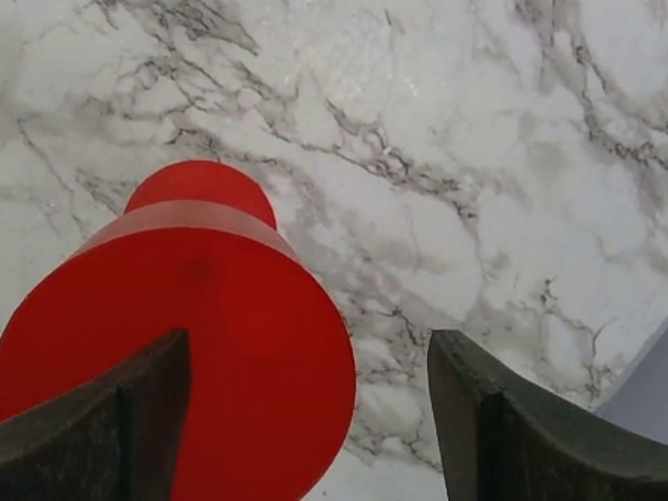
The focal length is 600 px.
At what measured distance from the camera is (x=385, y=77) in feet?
0.966

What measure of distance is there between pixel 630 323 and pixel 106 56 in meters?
0.330

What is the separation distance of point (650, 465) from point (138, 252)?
0.334ft

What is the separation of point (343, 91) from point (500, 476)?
0.762 ft

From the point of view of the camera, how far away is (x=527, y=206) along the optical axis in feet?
1.082

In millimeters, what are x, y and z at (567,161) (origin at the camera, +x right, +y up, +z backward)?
(128, 49, -328)

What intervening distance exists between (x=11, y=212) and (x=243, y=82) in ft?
0.403

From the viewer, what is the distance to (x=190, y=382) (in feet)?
0.470

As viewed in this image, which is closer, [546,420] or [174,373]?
[546,420]

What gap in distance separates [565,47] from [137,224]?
0.853 feet

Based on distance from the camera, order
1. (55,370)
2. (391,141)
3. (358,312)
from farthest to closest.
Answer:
(358,312) > (391,141) > (55,370)

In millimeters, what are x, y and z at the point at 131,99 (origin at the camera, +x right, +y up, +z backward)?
(-92, 69, -273)

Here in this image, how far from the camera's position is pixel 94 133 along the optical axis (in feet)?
0.897

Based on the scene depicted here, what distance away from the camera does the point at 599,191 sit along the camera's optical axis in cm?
33.7

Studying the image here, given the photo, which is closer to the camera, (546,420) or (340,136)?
(546,420)

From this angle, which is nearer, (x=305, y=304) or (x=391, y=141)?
(x=305, y=304)

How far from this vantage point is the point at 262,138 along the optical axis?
0.290 m

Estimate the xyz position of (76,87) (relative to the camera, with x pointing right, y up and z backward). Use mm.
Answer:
(-115, 73, -267)

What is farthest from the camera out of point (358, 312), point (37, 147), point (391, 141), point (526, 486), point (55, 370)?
point (358, 312)

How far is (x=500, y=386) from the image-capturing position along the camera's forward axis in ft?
0.329

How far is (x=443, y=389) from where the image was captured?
0.132 m

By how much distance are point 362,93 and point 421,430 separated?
0.199 meters

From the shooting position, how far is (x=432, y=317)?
1.102 ft
